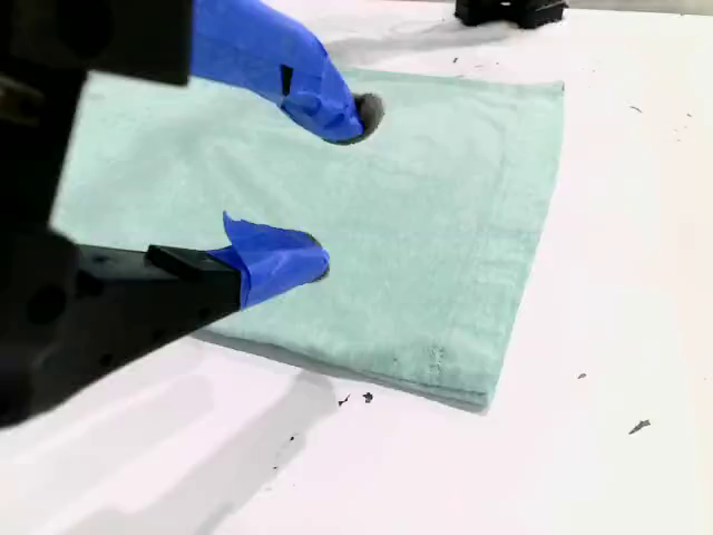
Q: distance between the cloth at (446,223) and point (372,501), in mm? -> About 167 mm, straight-line.
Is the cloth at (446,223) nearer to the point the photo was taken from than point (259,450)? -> no
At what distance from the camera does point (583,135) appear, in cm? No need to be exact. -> That's 33 cm.
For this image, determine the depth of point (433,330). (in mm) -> Looks like 238 mm.
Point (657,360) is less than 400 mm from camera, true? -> yes
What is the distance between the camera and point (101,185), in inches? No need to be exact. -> It's about 13 in away.
